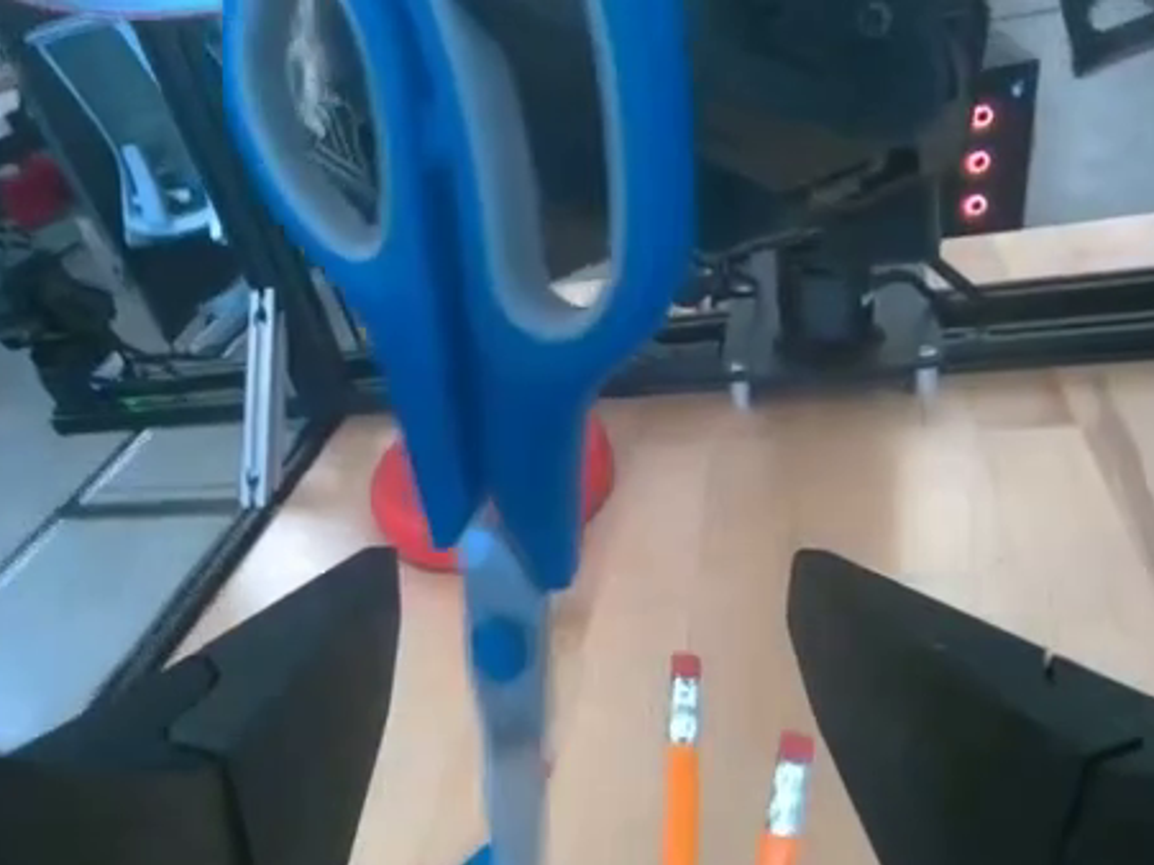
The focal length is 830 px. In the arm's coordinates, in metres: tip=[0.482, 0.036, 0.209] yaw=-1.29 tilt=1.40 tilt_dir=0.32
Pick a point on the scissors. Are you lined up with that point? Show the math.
Scissors: at (456, 257)
Going straight down, the gripper lands at: (608, 598)
Offset right in the picture ≈ -0.009 m
Offset up in the picture ≈ 0.013 m
Picture right, in the arm's axes = (cos(yaw), sin(yaw)) = (cos(-1.29), sin(-1.29)) = (0.277, -0.961)
Picture up, in the arm's axes = (-sin(yaw), cos(yaw)) = (0.961, 0.277)
Move = offset right * picture right + offset up * picture up = -0.009 * (0.277, -0.961) + 0.013 * (0.961, 0.277) = (0.010, 0.012) m
Target = tip + move = (0.482, 0.036) + (0.010, 0.012) = (0.492, 0.048) m
Distance to move = sqrt(0.010^2 + 0.012^2) = 0.016 m
Lined up (within 0.02 m)? 0.016 < 0.02, so yes
